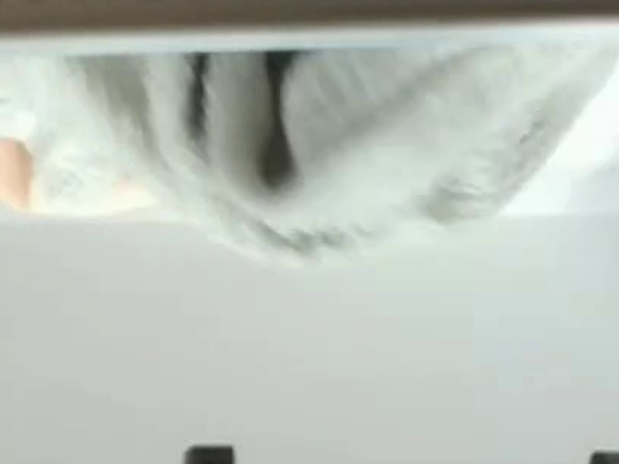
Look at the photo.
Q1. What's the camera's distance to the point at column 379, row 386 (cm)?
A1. It's 45.0 centimetres away.

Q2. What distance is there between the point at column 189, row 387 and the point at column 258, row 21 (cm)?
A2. approx 29.1 centimetres

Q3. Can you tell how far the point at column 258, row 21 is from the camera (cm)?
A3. Its depth is about 17.6 centimetres.

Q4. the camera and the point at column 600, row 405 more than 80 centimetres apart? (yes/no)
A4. No

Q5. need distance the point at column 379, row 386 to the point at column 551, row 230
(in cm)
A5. Estimated: 10.3 centimetres.

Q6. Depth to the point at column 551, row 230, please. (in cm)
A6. The point at column 551, row 230 sits about 48.5 centimetres away.

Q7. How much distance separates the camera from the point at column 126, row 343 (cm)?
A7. 45.5 centimetres or so.

